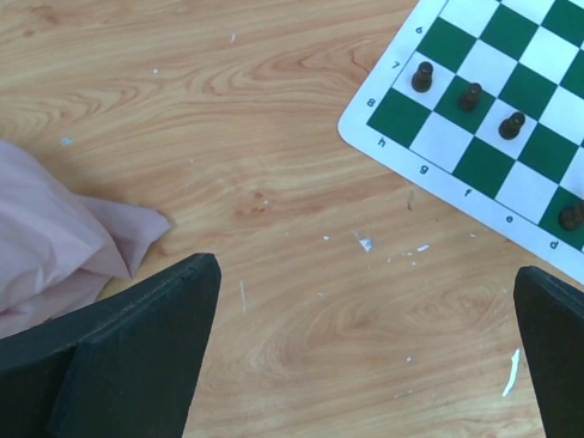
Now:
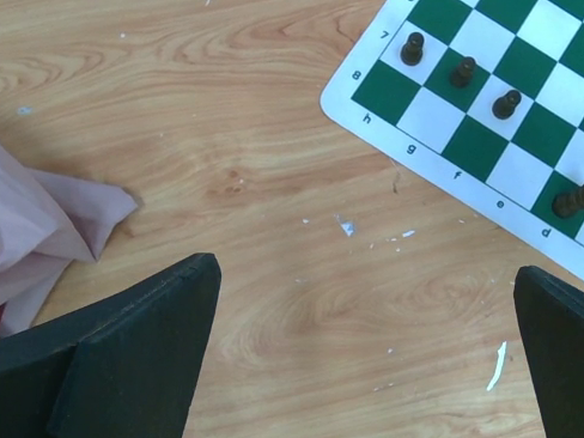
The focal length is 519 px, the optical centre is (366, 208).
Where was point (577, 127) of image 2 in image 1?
[579, 145]
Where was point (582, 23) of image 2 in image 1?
[579, 49]
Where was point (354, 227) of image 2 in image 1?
[372, 243]
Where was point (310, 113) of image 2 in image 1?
[329, 137]
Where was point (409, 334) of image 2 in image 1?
[427, 343]
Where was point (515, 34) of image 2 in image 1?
[517, 61]
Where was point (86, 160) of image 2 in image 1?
[123, 186]
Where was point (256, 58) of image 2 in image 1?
[278, 88]
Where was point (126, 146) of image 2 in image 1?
[159, 172]
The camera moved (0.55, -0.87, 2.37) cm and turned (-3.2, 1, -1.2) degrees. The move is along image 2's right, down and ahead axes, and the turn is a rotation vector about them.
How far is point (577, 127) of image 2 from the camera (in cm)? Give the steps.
Same point in image 1: (579, 145)
Lens distortion: small
With the camera's turn undone = (579, 145) rotated by (3.2, -1, 1.2) degrees = (572, 120)
Disparity in y = 120 - 127 = -7 px, too small to triangulate
Depth ≈ 37.7 cm
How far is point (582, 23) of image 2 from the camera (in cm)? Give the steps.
Same point in image 1: (579, 49)
Lens distortion: small
With the camera's turn undone = (579, 49) rotated by (3.2, -1, 1.2) degrees = (576, 22)
Disparity in x = 576 - 582 = -6 px, too small to triangulate
Depth ≈ 39.0 cm
